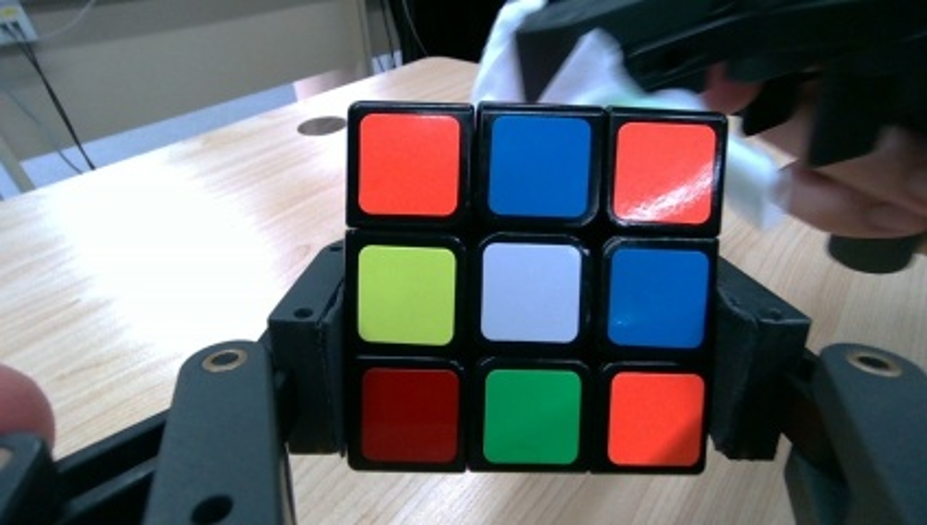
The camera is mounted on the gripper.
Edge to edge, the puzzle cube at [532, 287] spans 0.060 metres.
